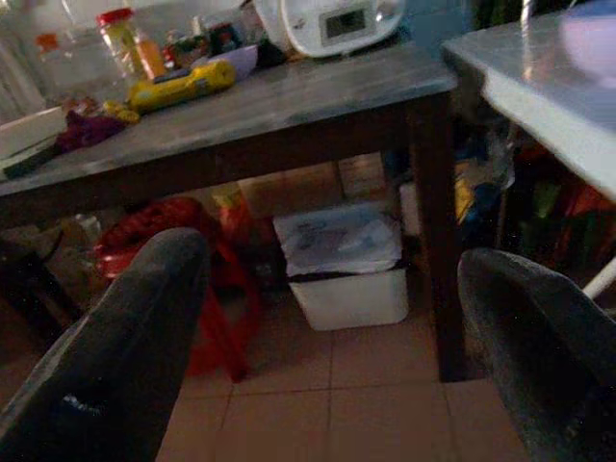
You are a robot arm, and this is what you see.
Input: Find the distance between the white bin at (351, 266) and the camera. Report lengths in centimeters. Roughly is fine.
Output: 97 centimeters
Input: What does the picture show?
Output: Two dark gripper fingers face a cluttered table with a white appliance, bottles and a yellow package on top, and a red stool and a white bin on the tiled floor below.
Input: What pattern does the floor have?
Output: The floor is laid with square tiles separated by thin grout lines.
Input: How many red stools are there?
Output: One red stool.
